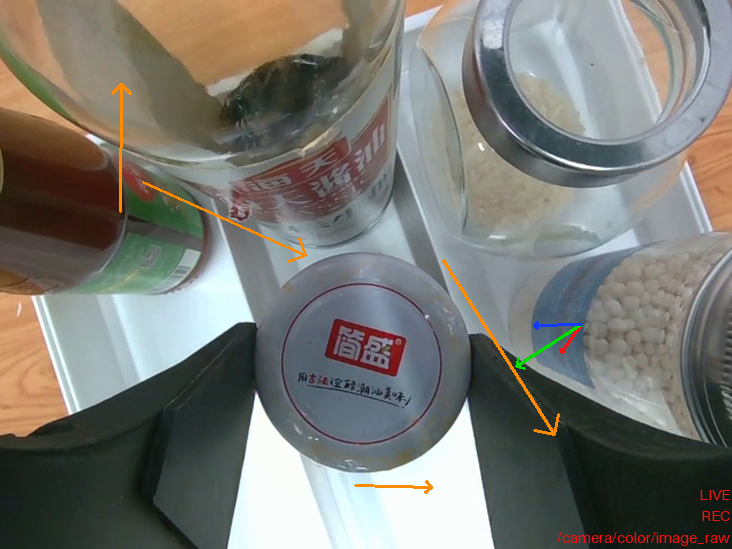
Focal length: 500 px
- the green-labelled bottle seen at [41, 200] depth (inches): 5
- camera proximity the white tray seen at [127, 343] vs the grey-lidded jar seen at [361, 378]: grey-lidded jar
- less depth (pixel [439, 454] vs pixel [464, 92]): pixel [464, 92]
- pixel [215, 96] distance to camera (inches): 3
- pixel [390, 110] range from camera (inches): 4
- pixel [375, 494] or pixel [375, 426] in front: pixel [375, 426]
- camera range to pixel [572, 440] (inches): 3
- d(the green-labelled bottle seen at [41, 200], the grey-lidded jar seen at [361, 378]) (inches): 4
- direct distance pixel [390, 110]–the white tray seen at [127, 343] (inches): 7
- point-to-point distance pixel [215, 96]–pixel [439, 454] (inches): 8
